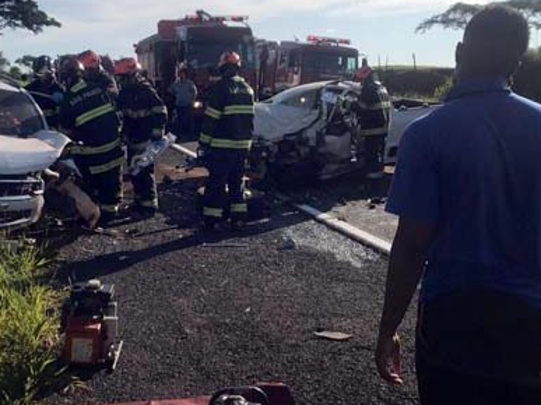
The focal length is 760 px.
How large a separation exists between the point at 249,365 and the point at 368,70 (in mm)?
8294

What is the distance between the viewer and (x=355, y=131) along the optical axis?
11840 mm

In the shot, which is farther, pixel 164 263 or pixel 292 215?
pixel 292 215

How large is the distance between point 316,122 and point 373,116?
0.86 meters

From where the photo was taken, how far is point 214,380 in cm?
450

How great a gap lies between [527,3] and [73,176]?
1614 inches

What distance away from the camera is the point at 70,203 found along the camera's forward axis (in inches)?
316

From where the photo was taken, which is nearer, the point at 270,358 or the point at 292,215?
the point at 270,358

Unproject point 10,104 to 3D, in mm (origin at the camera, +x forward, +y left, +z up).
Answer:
(7926, 2747, 1041)

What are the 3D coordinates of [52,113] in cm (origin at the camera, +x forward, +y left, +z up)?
(1203, 349, 142)

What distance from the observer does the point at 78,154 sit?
885 centimetres

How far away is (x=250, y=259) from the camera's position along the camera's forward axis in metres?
7.52

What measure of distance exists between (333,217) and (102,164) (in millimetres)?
2946

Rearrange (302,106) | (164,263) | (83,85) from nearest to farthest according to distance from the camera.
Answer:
(164,263) → (83,85) → (302,106)

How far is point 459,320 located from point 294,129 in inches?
369

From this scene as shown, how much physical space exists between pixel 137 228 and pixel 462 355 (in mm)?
6867

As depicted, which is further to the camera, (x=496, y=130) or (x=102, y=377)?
(x=102, y=377)

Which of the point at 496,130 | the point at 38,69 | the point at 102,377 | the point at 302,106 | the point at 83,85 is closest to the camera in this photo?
the point at 496,130

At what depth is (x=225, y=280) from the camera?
6.73 meters

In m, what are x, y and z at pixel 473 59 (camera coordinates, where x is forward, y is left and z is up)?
(2.45, -0.64, 0.46)

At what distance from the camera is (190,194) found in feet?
37.0

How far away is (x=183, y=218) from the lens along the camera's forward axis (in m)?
9.53

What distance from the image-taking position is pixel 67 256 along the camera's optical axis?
7.45 m
